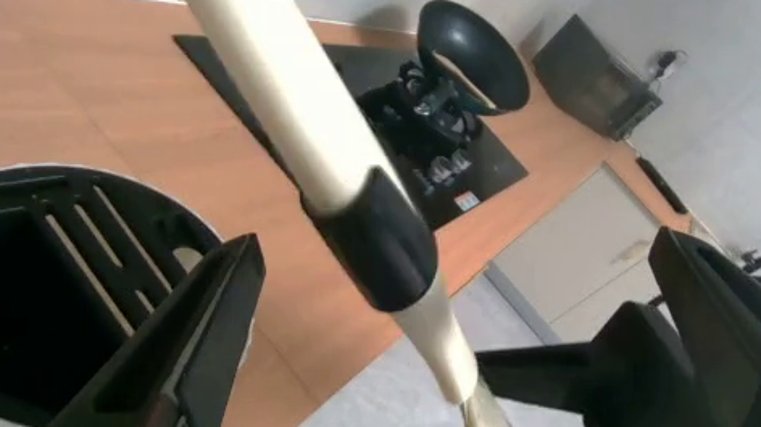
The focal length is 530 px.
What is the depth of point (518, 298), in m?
2.15
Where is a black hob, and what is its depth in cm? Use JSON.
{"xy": [452, 171], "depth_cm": 93.1}
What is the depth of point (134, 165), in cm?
53.4
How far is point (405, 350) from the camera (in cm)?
181.5
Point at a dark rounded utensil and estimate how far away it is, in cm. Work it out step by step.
Pixel: (466, 50)
Edge pixels: (421, 11), (518, 108)
Span in pixels = √((518 - 421)² + (108 - 11)²) = 137 px
True span ≈ 26.3 cm
Distance = focal length · true span / span in pixels = 530 · 26.3 / 137 = 101.7 cm
